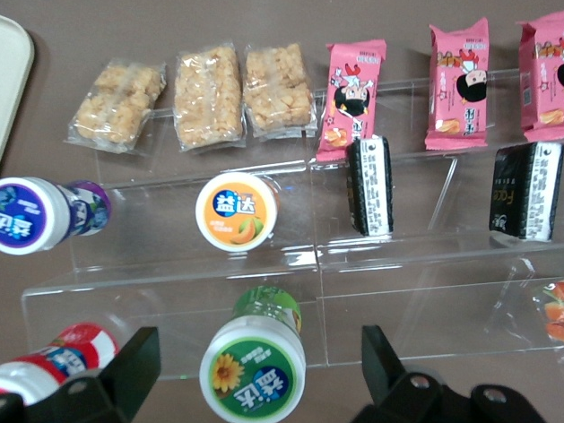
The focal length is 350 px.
The scene depth at the spot at pixel (283, 195) is 39.8 cm.
The estimated depth of the spot at pixel (137, 72) from the camera is 37.4 cm.
The distance from the camera to the spot at pixel (394, 202) comes out to 39.5 cm.
The depth gap between the spot at pixel (64, 342) and the farther spot at pixel (86, 158) is 17.7 cm.
Straight-line distance, the spot at pixel (138, 20) to the spot at pixel (378, 133): 30.7 cm.
The distance from the camera to the spot at pixel (138, 20) is 39.8 cm.
